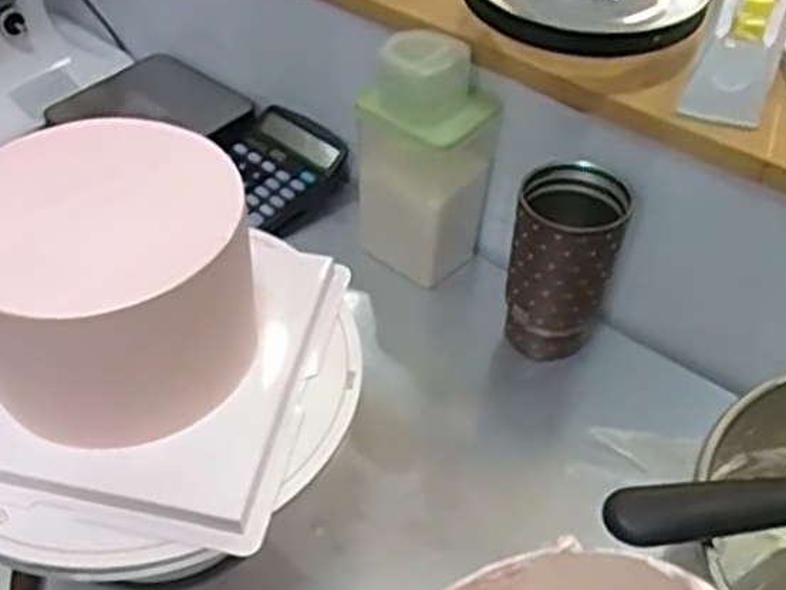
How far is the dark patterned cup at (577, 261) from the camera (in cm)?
72.7
